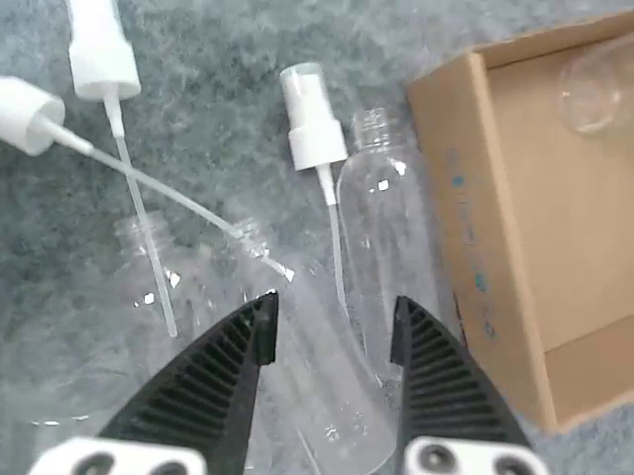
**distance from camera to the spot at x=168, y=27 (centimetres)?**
The camera is 18 cm from the spot at x=168, y=27.

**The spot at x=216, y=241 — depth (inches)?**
Its depth is about 8 in.

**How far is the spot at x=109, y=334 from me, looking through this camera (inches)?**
Roughly 7 in.

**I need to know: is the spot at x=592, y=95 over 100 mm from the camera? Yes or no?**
yes

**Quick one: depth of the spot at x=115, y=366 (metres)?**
Somewhere near 0.19 m.

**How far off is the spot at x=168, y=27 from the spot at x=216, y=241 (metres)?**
My estimate is 0.09 m.

